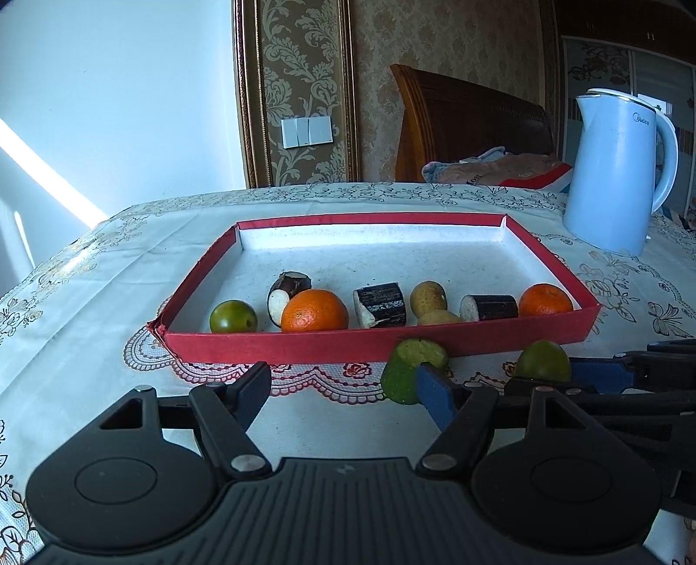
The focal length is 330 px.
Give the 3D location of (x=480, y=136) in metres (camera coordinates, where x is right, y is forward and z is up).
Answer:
(0.670, 1.371, 0.753)

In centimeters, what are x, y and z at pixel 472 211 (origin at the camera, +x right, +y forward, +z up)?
(19.8, 46.8, 12.2)

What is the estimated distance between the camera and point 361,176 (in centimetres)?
118.3

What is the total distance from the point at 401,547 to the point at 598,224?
49.1 cm

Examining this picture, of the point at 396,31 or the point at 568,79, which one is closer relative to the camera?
the point at 396,31

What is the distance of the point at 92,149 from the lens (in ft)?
1.990

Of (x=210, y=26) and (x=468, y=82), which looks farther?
(x=468, y=82)

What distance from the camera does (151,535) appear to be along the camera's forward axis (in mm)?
35

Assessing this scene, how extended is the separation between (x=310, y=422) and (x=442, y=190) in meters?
0.536

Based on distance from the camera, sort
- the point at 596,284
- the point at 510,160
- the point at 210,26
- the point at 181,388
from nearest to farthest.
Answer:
1. the point at 181,388
2. the point at 596,284
3. the point at 210,26
4. the point at 510,160

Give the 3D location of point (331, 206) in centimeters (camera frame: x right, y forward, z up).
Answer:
(-2.0, 49.0, 12.9)

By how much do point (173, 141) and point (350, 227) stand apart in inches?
27.55

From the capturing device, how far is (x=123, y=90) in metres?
0.588

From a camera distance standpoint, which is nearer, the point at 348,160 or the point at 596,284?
the point at 596,284

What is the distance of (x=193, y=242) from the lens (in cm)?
41.0

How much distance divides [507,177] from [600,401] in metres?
1.272

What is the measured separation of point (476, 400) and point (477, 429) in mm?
21

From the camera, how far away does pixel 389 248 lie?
349mm

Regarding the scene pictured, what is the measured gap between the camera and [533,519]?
0.125 ft

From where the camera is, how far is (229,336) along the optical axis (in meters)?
0.189

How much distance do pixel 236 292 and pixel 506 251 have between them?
29.0 cm

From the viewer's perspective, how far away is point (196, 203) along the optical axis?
1.964ft

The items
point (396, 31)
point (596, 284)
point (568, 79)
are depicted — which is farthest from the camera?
point (568, 79)
